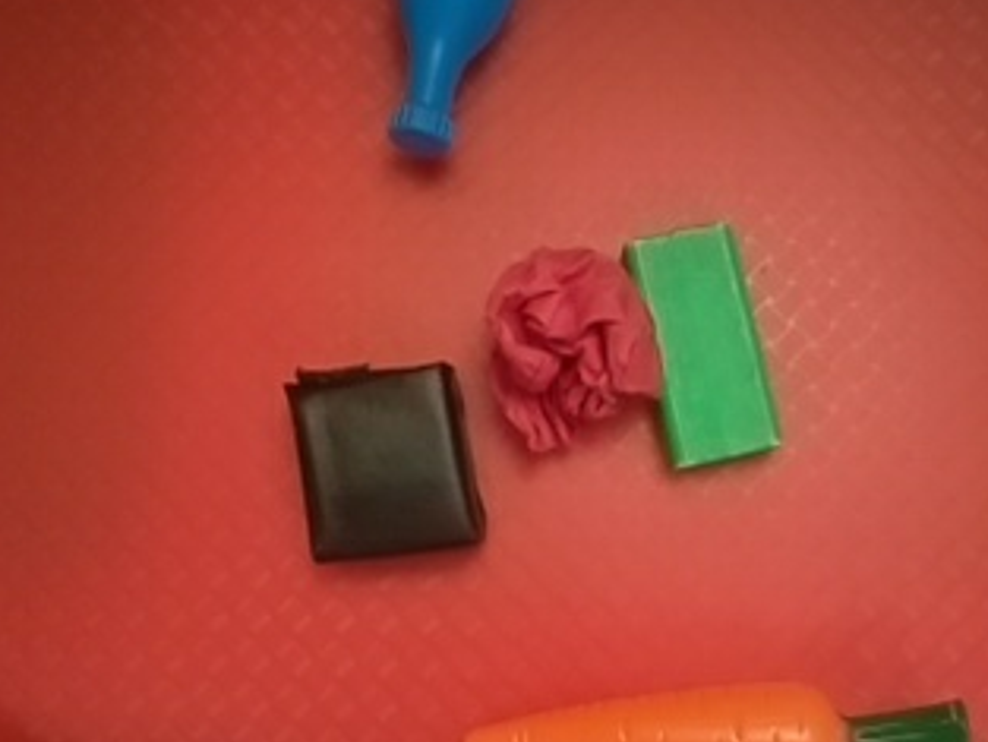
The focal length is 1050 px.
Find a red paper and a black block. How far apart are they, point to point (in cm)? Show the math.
Red paper: at (563, 348), depth ≈ 24.7 cm
Black block: at (386, 459), depth ≈ 25.8 cm
Offset across the image ≈ 5.1 cm
Depth offset = 25.8 - 24.7 = 1.1 cm
Straight-line distance = √(offset across the image² + depth offset²) = √(5.1² + 1.1²) = 5.2 cm
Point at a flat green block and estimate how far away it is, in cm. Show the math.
Location: (702, 348)
Edges: (679, 230), (729, 462)
Span in the image = √((729 - 679)² + (462 - 230)²) = 237 px
Real span ≈ 6.2 cm
Depth = focal length · real span / span in the image = 1050 · 6.2 / 237 = 27.5 cm
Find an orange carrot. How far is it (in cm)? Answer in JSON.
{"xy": [702, 737], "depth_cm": 25.7}
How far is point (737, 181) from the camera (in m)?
0.287
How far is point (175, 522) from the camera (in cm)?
27.4
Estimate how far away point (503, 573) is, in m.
0.275
